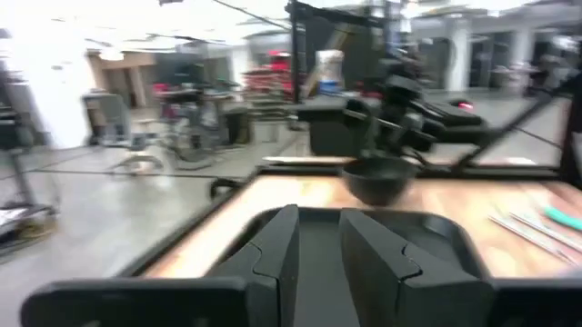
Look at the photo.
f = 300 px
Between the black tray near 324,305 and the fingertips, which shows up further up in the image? the fingertips
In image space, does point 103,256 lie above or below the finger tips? below
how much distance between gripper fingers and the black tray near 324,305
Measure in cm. 28.8
